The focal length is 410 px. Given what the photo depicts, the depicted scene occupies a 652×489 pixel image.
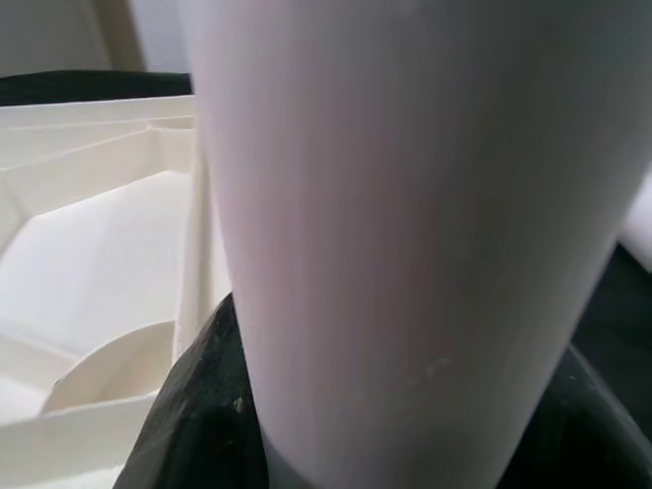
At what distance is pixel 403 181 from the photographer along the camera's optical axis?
46 mm

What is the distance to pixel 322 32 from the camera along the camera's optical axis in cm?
4.3

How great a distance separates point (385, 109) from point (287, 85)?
11mm

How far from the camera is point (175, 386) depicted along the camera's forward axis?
0.061 meters

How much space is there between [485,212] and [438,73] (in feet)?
0.053

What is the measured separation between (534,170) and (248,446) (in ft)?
0.175

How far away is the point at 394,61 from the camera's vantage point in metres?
0.042

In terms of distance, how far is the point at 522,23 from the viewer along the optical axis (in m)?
0.040

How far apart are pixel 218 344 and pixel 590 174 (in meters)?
0.056

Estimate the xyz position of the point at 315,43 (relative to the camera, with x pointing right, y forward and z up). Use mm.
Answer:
(-1, 43, 21)

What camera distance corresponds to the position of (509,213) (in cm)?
4.8

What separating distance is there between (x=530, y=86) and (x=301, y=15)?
2.5cm

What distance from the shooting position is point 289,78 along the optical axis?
0.045 m

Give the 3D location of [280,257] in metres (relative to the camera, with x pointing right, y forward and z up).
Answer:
(-0.006, 0.056, -0.002)

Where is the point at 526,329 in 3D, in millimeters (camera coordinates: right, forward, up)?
(28, 58, -13)

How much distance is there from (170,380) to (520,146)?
5.9 centimetres

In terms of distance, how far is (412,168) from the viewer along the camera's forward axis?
0.045 meters

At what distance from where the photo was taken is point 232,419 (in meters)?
0.058
